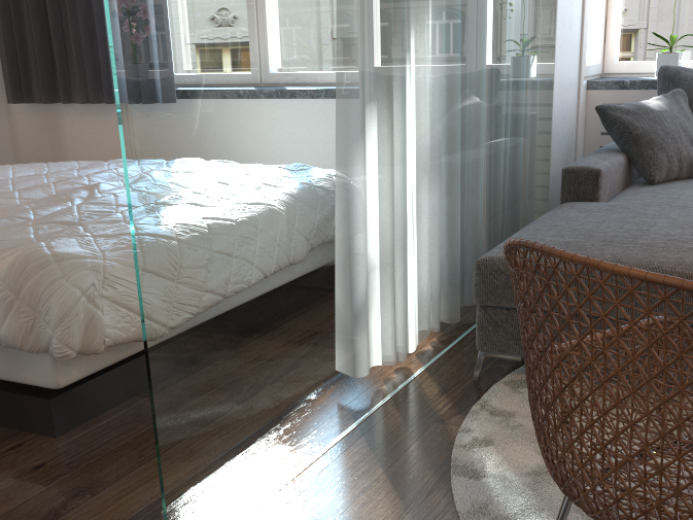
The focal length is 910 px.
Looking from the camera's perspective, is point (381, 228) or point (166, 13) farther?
point (381, 228)

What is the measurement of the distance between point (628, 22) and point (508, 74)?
6022 centimetres

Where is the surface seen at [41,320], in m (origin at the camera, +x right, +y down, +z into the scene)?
(-0.81, 0.16, 2.42)

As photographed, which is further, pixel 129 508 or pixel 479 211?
pixel 479 211

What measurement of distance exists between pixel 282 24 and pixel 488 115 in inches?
57.2

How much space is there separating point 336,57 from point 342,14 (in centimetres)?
10

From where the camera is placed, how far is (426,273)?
2.97m

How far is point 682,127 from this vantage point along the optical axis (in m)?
3.94

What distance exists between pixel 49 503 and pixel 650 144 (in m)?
2.80

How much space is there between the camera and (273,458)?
7.13ft

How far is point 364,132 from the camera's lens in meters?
2.48

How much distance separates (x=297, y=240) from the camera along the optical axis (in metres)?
2.21

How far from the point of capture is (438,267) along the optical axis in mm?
3057

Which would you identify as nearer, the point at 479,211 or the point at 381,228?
the point at 381,228

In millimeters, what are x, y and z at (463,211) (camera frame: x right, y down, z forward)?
(411, -167, 3234)

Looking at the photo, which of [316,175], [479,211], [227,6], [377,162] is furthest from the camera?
[479,211]

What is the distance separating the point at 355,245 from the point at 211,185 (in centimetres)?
69

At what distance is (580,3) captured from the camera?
4.40 m

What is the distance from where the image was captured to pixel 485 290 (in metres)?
2.79

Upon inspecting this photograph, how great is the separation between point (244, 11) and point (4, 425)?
1.45 meters

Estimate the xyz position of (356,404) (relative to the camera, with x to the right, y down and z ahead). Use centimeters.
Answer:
(3, 41, 257)

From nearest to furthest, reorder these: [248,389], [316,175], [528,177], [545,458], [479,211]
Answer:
[545,458] < [248,389] < [316,175] < [479,211] < [528,177]

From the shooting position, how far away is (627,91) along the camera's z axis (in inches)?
181
